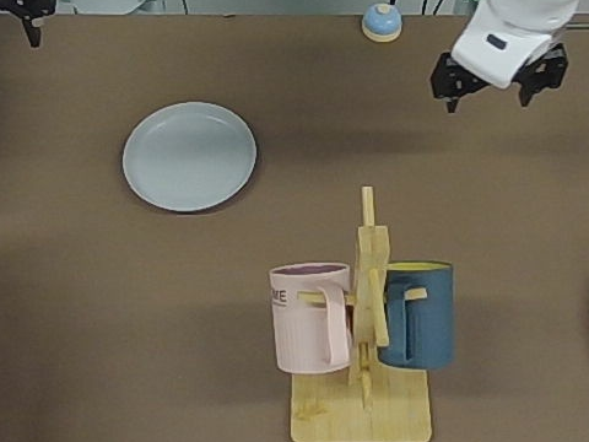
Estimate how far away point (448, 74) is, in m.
0.839
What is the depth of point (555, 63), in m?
0.848
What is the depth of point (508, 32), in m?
0.735
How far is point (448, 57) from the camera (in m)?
0.843
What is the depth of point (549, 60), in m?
0.854
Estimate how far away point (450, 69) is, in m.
0.839
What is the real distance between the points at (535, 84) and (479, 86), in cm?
6.9
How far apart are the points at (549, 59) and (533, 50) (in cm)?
12.5
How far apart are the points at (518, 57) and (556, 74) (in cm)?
15.8
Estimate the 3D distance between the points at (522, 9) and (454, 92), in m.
0.189
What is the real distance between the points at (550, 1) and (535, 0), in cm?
1.3
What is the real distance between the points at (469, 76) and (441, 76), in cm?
4.0
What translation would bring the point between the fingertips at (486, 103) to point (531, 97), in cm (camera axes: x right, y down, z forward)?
5.1, -0.6, -2.2
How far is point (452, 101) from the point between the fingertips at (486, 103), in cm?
5.6
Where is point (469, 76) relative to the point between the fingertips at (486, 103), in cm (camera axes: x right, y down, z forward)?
-3.3, -2.8, -5.8
